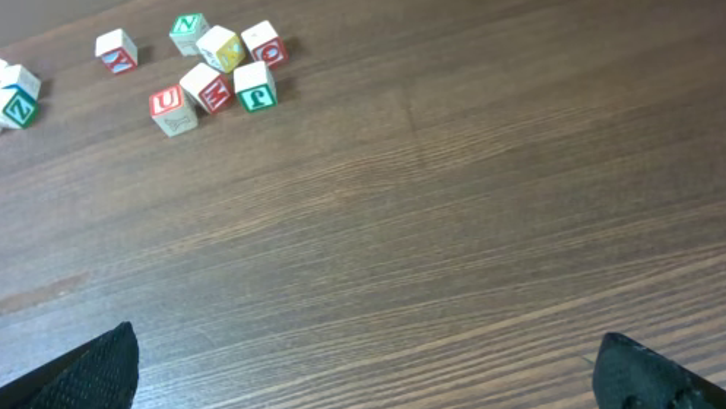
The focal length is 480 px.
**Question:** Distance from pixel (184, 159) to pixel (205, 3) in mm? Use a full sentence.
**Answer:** Going straight from pixel (205, 3) to pixel (184, 159) covers 223mm.

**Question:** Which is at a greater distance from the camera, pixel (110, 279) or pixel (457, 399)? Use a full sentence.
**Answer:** Between pixel (110, 279) and pixel (457, 399), the one lying at greater depth is pixel (110, 279).

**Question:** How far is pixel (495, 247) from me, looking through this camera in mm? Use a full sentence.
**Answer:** From where the picture was taken, pixel (495, 247) is about 326mm away.

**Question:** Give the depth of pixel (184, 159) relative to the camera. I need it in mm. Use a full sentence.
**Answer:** The depth at pixel (184, 159) is 425mm.

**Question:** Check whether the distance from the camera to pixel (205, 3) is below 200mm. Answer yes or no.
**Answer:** No.

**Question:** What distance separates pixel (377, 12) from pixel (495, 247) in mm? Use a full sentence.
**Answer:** A string stretched from pixel (377, 12) to pixel (495, 247) would measure 276mm.

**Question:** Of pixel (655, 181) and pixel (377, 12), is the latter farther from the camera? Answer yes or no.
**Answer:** Yes.

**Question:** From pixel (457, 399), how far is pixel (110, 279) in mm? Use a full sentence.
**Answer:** The vector from pixel (457, 399) to pixel (110, 279) has a length of 279mm.

